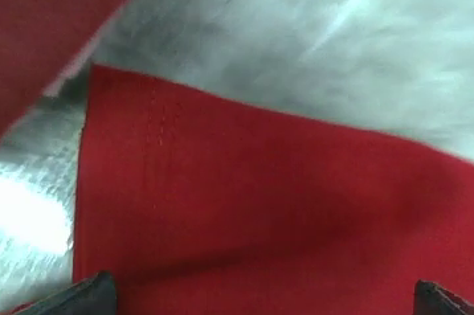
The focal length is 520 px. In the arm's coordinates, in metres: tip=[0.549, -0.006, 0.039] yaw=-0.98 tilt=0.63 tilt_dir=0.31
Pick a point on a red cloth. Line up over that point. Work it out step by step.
Red cloth: pixel (265, 238)
Spot straight below the gripper: (252, 266)
Error right in the picture ≈ 0.004 m
Error up in the picture ≈ 0.009 m
Picture right, in the arm's axes = (cos(yaw), sin(yaw)) = (cos(-0.98), sin(-0.98)) = (0.557, -0.830)
Picture up, in the arm's axes = (-sin(yaw), cos(yaw)) = (0.830, 0.557)
Move = error right × picture right + error up × picture up = 0.004 × (0.557, -0.830) + 0.009 × (0.830, 0.557) = (0.010, 0.002) m
Target = tip + move = (0.549, -0.006) + (0.010, 0.002) = (0.559, -0.004) m
Distance to move = √(0.010² + 0.002²) = 0.010 m
Lined up before the move (within 0.02 m)? 0.010 < 0.02, so yes
